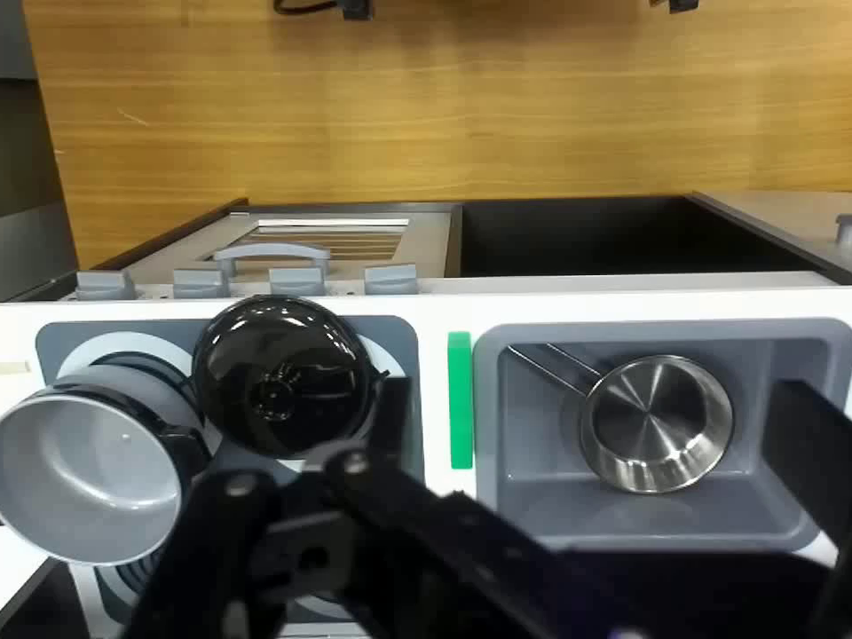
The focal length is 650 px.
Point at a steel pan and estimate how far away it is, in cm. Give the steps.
Position in the image: (658, 425)
Edge pixels: (612, 485), (623, 364)
Span in the image = √((623 - 612)² + (485 - 364)²) = 121 px
Real span ≈ 10.1 cm
Distance = focal length · real span / span in the image = 650 · 10.1 / 121 = 54.3 cm
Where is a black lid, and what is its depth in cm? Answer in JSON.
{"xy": [286, 377], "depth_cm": 43.4}
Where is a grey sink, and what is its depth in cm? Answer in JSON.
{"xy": [836, 341], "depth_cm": 43.4}
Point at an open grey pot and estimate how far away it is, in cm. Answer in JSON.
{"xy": [86, 483], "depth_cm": 47.2}
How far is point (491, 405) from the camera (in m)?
0.455
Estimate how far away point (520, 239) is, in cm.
87.2
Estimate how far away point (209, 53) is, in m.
0.852
